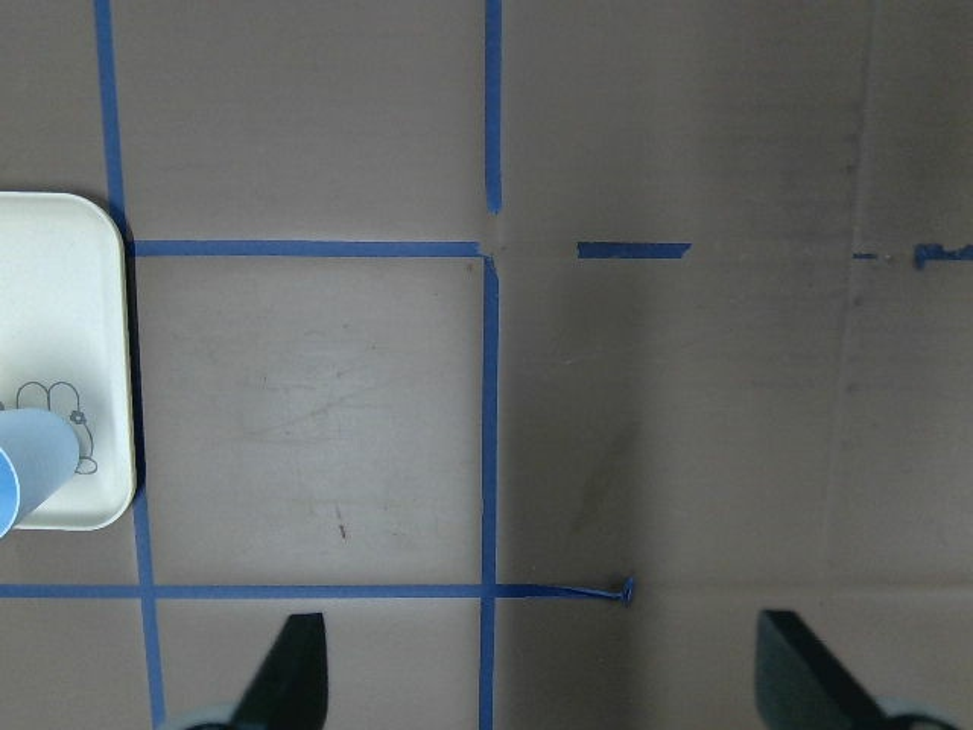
Looking at the gripper, is the cup at [38, 441] off to its left or its right? Tell me briefly.

In the photo, the cup at [38, 441] is found to the left of the gripper.

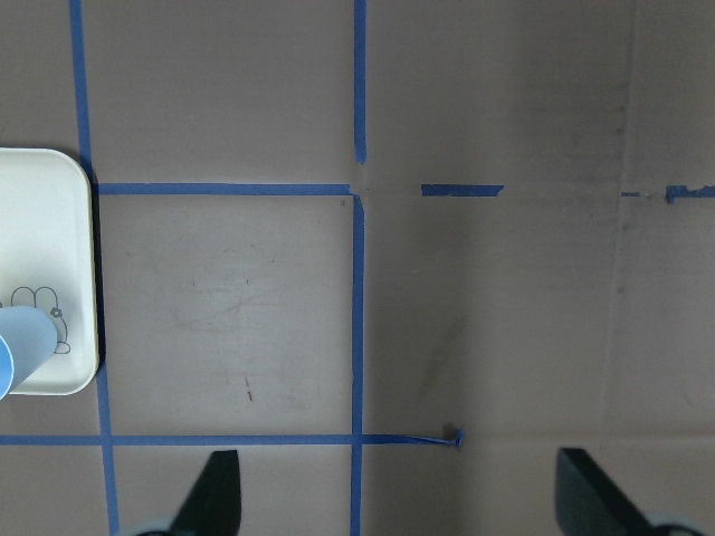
Looking at the gripper, is the cup off to its left or its right? Tell me briefly.

In the photo, the cup is found to the left of the gripper.

